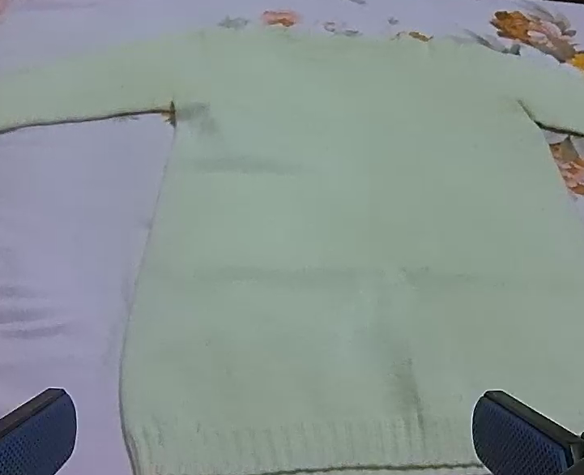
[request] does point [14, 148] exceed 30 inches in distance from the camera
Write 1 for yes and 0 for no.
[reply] 0
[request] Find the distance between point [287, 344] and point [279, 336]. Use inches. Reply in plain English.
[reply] roughly 0.3 inches
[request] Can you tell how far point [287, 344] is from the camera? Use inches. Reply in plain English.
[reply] Somewhere near 15.6 inches.
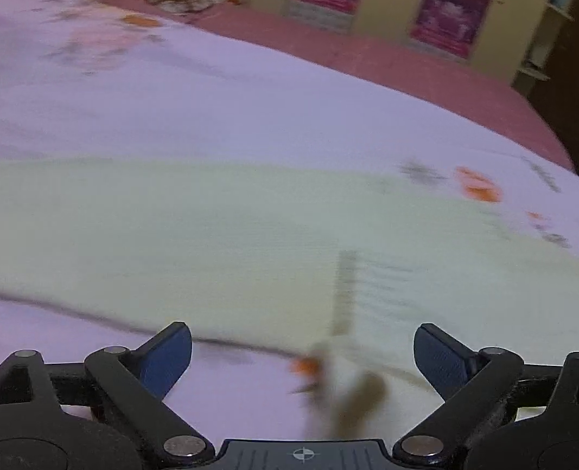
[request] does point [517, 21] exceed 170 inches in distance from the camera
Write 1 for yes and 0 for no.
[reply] 0
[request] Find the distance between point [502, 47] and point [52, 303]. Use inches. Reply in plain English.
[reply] roughly 107.0 inches
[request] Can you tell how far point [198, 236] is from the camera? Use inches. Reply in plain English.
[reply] Somewhere near 8.8 inches.
